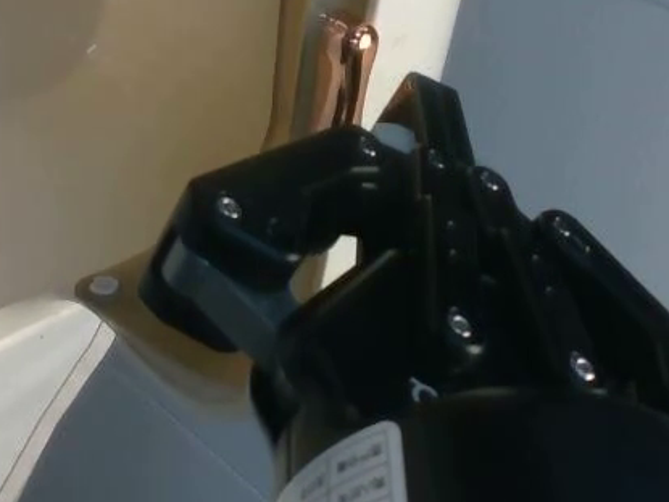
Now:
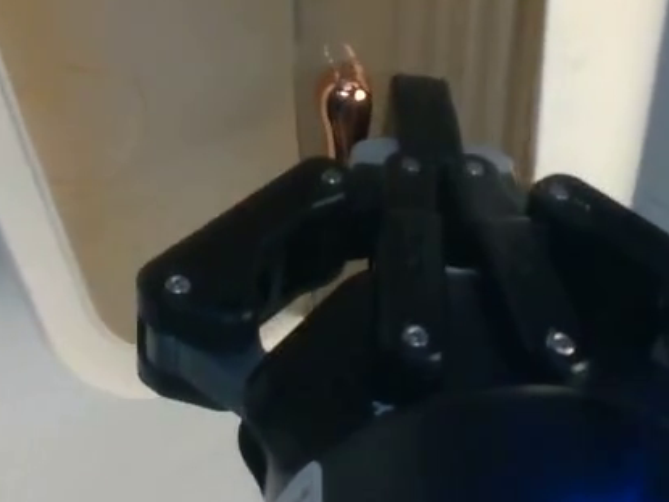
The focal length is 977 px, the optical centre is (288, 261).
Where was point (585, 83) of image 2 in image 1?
[398, 60]
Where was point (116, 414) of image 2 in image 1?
out of view
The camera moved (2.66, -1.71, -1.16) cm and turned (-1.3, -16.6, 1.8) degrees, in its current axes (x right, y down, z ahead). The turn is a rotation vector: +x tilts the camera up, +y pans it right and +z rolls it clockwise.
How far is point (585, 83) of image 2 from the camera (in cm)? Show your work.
In image 1: (398, 60)
Lens distortion: small
With the camera's turn undone = (398, 60) rotated by (1.3, 16.6, -1.8) degrees = (697, 11)
Parallax in x = 697 - 585 = 112 px
Pixels from centre = 697 - 288 = 409 px
Depth = (focal length · move right - pixels from centre · move ahead) / parallax = (977 · 2.66 - 409 · (-1.16)) / 112 = (2598.82 - (-474.44)) / 112 = 3073.26 / 112 = 27.4 cm
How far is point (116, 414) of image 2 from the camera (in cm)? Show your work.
In image 1: out of view, so can't triangulate
Depth ≈ 61.5 cm
